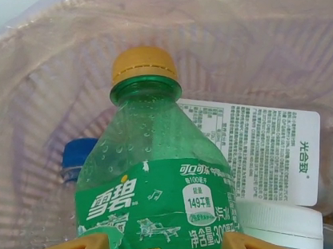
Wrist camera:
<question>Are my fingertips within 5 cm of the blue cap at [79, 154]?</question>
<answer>No.</answer>
